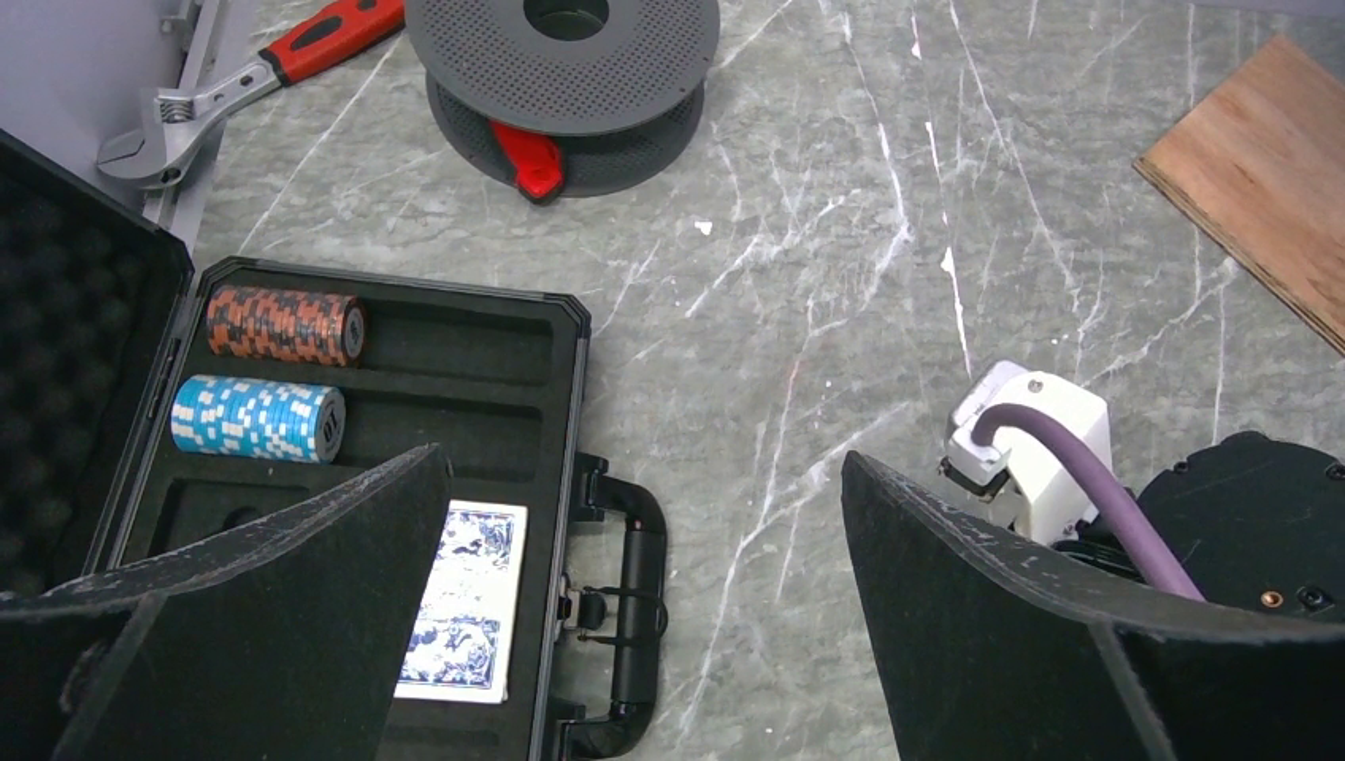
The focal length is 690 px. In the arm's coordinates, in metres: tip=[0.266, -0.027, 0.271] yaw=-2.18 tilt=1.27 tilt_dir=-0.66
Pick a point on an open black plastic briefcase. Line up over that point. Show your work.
Open black plastic briefcase: pixel (476, 341)
Spot straight below the gripper: (595, 580)
Gap right in the image ≈ -0.075 m
Gap up in the image ≈ 0.128 m
Image right, in the arm's axes = (cos(yaw), sin(yaw)) = (cos(-2.18), sin(-2.18)) = (-0.572, -0.820)
Image up, in the arm's axes = (-sin(yaw), cos(yaw)) = (0.820, -0.572)
Move = gap right · image right + gap up · image up = -0.075 · (-0.572, -0.820) + 0.128 · (0.820, -0.572) = (0.148, -0.012) m
New position = tip + move = (0.266, -0.027) + (0.148, -0.012) = (0.414, -0.039) m
Distance to move = √(0.148² + (-0.012)²) = 0.148 m
Lined up to begin with (within 0.02 m)? 0.148 ≥ 0.02, so no
